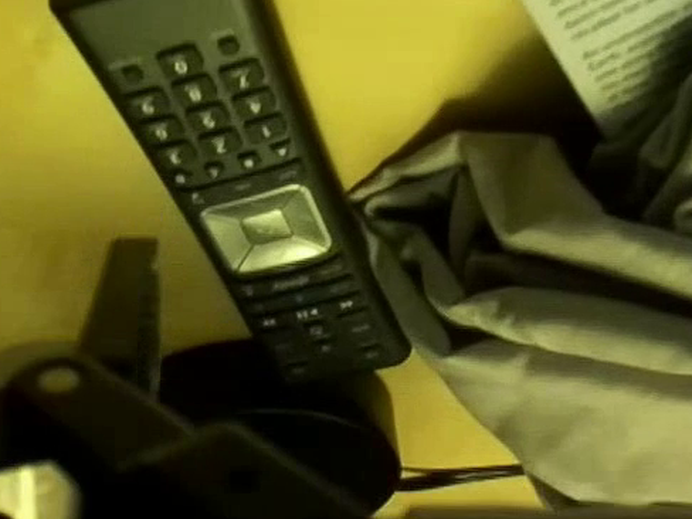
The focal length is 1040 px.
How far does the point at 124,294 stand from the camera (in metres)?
0.136

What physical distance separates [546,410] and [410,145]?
10.0 cm

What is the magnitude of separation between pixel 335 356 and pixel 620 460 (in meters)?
0.097

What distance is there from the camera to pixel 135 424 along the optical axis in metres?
0.107

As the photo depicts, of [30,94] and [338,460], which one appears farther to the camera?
[338,460]

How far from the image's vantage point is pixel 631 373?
287 mm

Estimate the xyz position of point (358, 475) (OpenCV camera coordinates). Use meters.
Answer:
(0.004, 0.084, 0.419)

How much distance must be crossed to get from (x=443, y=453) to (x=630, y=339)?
21.6 cm

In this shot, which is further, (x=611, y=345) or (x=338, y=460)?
(x=338, y=460)

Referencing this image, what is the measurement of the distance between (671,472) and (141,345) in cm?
26.0

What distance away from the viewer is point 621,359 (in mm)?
278

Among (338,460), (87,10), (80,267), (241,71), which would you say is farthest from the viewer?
(338,460)

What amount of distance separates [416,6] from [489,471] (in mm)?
276

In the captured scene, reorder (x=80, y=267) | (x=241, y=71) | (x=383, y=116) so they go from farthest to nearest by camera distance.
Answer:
1. (x=80, y=267)
2. (x=383, y=116)
3. (x=241, y=71)

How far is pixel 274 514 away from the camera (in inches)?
3.51

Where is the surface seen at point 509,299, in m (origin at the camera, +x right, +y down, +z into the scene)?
(0.044, 0.010, 0.290)

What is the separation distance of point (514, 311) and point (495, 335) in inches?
0.72

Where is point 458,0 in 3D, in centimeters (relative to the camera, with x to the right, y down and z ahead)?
(2.9, -6.8, 27.2)

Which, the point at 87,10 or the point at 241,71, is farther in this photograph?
the point at 241,71

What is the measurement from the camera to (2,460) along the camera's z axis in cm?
11.0

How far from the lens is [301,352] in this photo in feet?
1.175

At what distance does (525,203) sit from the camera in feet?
0.941

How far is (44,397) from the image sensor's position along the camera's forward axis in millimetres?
111
